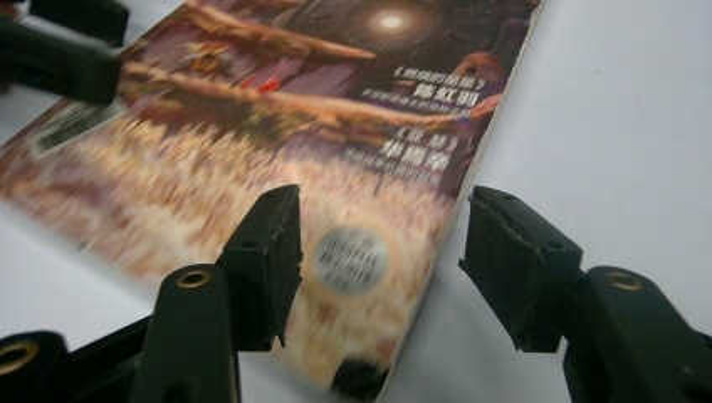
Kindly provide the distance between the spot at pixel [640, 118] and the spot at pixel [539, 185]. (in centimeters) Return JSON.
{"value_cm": 5.7}
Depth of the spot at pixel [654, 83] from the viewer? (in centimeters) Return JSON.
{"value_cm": 15.4}
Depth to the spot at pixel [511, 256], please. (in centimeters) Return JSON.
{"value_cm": 7.5}
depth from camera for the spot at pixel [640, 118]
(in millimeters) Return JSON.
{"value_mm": 144}
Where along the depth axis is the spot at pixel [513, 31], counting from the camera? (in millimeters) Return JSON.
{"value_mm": 166}
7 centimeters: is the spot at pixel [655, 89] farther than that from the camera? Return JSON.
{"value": true}
